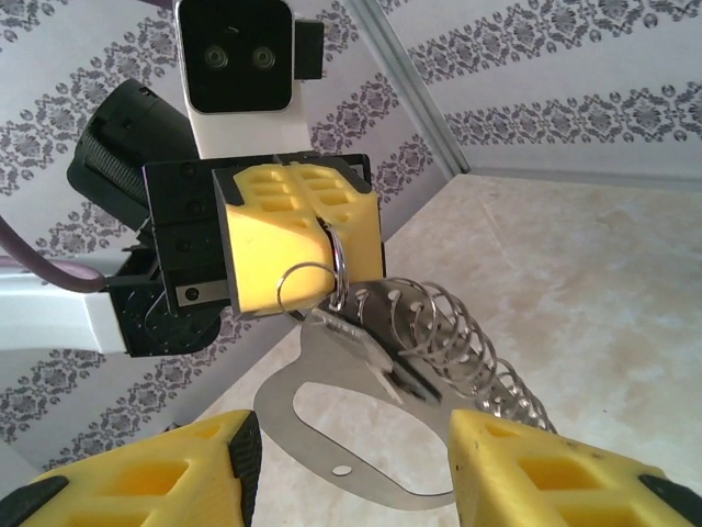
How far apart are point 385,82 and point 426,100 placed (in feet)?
0.27

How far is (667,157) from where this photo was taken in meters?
0.50

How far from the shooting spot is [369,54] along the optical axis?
760 mm

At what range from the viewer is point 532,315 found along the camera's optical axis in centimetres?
47.0

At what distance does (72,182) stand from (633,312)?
461mm

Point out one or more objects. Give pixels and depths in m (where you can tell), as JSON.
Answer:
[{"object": "small wire ring", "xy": [337, 261]}, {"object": "small metal key", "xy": [362, 343], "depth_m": 0.129}]

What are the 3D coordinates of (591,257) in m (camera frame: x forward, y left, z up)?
(0.479, -0.269, 0.012)

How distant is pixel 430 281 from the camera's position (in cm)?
62.9

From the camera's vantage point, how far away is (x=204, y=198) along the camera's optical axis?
177 millimetres

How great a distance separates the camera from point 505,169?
76.0 cm

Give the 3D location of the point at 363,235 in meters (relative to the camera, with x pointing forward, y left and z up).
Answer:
(0.133, -0.004, 0.010)

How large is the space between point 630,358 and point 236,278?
1.222ft

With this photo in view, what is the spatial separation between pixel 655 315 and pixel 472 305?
197 millimetres

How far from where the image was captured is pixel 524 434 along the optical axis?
0.08 metres

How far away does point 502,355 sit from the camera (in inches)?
17.92

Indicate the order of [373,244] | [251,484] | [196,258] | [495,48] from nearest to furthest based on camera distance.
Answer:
[251,484], [373,244], [196,258], [495,48]

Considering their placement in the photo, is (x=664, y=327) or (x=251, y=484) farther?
(x=664, y=327)

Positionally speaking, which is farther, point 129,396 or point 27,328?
point 129,396
